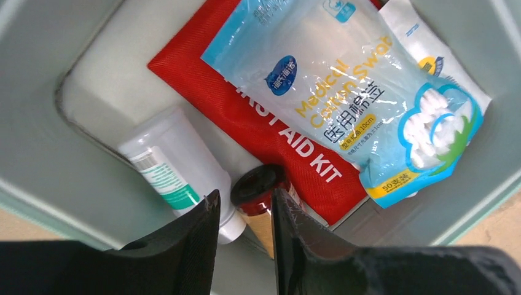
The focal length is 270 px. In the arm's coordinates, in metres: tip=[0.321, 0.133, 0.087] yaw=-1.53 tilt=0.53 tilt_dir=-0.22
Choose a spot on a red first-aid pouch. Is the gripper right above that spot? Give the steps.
Red first-aid pouch: pixel (322, 175)
Going straight down, the gripper lands at: (242, 157)
Error right in the picture ≈ 0.060 m
Error up in the picture ≈ -0.010 m
Picture right, in the arm's axes = (cos(yaw), sin(yaw)) = (cos(-1.53), sin(-1.53)) = (0.041, -0.999)
Picture up, in the arm's axes = (-sin(yaw), cos(yaw)) = (0.999, 0.041)
Move = error right * picture right + error up * picture up = 0.060 * (0.041, -0.999) + (-0.010) * (0.999, 0.041) = (-0.008, -0.060) m
Target = tip + move = (0.321, 0.133) + (-0.008, -0.060) = (0.313, 0.073) m
Distance to move = sqrt((-0.008)^2 + (-0.060)^2) = 0.061 m
Lined up (within 0.02 m)? 0.061 >= 0.02, so no
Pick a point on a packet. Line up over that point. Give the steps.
Packet: pixel (311, 55)
Going straight down, the gripper lands at: (242, 157)
Error right in the picture ≈ 0.038 m
Error up in the picture ≈ 0.075 m
Picture right, in the arm's axes = (cos(yaw), sin(yaw)) = (cos(-1.53), sin(-1.53)) = (0.041, -0.999)
Picture up, in the arm's axes = (-sin(yaw), cos(yaw)) = (0.999, 0.041)
Move = error right * picture right + error up * picture up = 0.038 * (0.041, -0.999) + 0.075 * (0.999, 0.041) = (0.076, -0.035) m
Target = tip + move = (0.321, 0.133) + (0.076, -0.035) = (0.397, 0.098) m
Distance to move = sqrt(0.076^2 + (-0.035)^2) = 0.084 m
Lined up before moving (within 0.02 m)? 0.084 >= 0.02, so no
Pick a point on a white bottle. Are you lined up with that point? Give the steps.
White bottle: pixel (165, 150)
Going straight down, the gripper lands at: (242, 157)
Error right in the picture ≈ -0.047 m
Error up in the picture ≈ 0.022 m
Picture right, in the arm's axes = (cos(yaw), sin(yaw)) = (cos(-1.53), sin(-1.53)) = (0.041, -0.999)
Picture up, in the arm's axes = (-sin(yaw), cos(yaw)) = (0.999, 0.041)
Move = error right * picture right + error up * picture up = -0.047 * (0.041, -0.999) + 0.022 * (0.999, 0.041) = (0.020, 0.048) m
Target = tip + move = (0.321, 0.133) + (0.020, 0.048) = (0.341, 0.181) m
Distance to move = sqrt(0.020^2 + 0.048^2) = 0.052 m
Lined up (within 0.02 m)? 0.052 >= 0.02, so no
